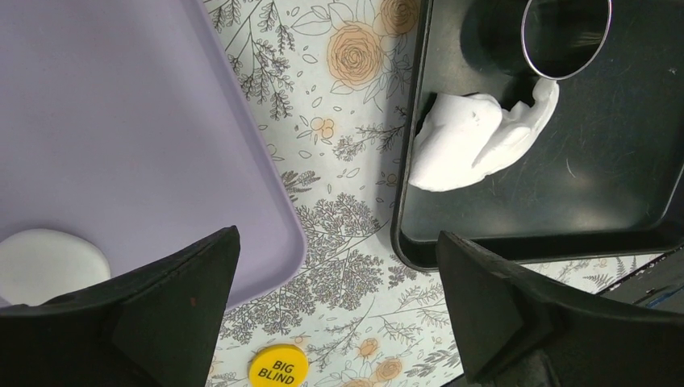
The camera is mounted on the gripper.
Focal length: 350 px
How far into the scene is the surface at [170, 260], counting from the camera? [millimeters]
approximately 103 mm
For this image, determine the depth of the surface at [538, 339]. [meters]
approximately 0.073 m
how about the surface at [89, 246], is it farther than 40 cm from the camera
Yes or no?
no
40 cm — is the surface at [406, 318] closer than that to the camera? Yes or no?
yes
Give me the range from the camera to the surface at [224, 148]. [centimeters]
approximately 22.5 cm
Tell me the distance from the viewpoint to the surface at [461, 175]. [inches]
approximately 10.1 in
